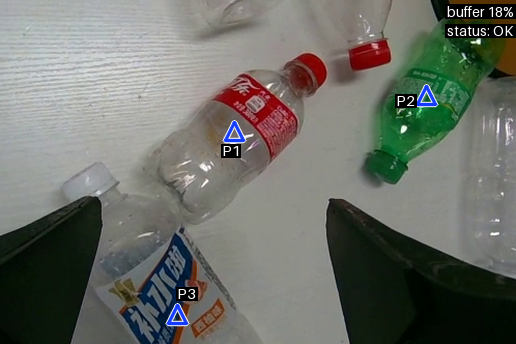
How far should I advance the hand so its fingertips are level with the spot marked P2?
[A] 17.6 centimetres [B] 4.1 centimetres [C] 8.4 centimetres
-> [A] 17.6 centimetres
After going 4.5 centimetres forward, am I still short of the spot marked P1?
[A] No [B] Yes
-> [B] Yes
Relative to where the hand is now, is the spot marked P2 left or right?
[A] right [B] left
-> [A] right
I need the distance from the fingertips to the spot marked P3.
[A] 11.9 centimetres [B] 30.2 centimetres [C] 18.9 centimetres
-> [A] 11.9 centimetres
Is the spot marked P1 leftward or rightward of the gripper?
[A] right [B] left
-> [A] right
